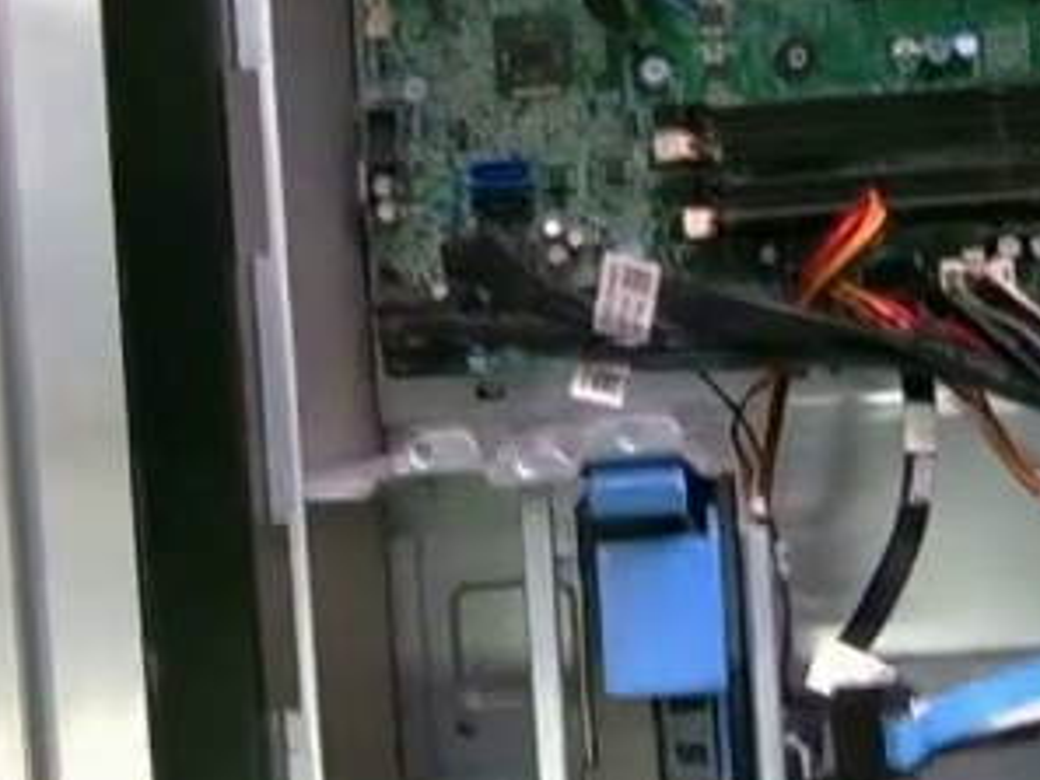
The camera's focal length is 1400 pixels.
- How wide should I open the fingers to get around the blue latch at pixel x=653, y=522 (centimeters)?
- 2.3 cm
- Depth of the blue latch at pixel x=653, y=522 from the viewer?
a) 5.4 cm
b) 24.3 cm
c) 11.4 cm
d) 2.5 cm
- b) 24.3 cm
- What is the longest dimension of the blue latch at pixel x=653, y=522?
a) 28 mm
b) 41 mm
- b) 41 mm
